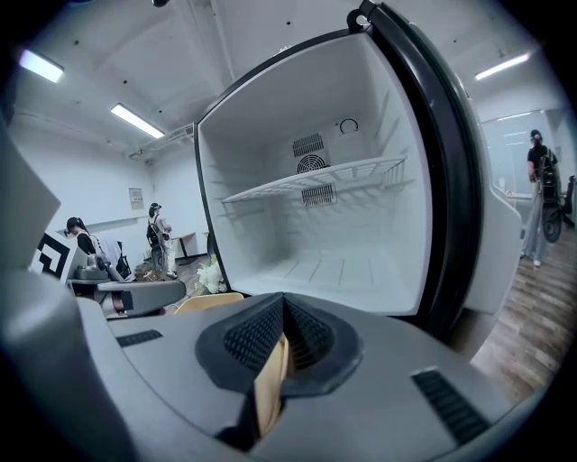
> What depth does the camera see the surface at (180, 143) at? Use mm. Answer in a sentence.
Along the camera's viewing axis, the surface at (180, 143) is 2942 millimetres out.
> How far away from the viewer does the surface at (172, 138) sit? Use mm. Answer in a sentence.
The distance between the lens and the surface at (172, 138) is 2387 millimetres.
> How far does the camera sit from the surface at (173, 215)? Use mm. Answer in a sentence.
The distance between the camera and the surface at (173, 215) comes out to 3229 millimetres.
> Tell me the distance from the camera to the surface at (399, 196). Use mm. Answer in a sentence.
The surface at (399, 196) lies at roughly 184 millimetres from the camera.
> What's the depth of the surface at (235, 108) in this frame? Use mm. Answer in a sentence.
The depth at the surface at (235, 108) is 229 millimetres.
